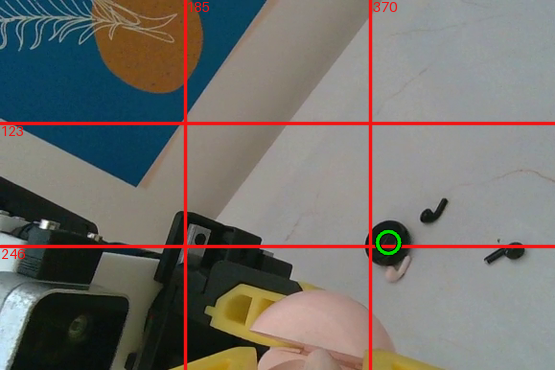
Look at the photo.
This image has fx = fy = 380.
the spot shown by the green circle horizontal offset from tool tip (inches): right: 3.2
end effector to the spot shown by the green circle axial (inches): 10.5
